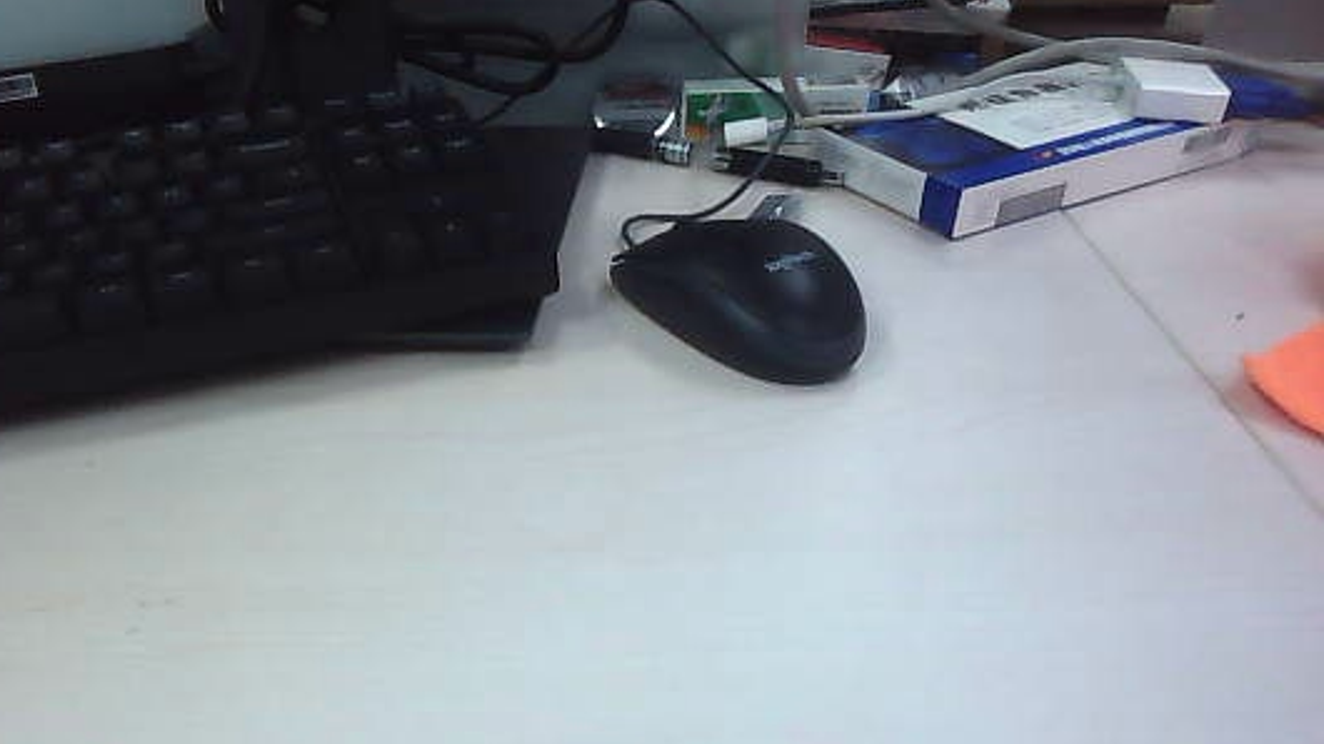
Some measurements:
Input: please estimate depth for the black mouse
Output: About 38.8 centimeters.
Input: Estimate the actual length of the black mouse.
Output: About 8.5 centimeters.
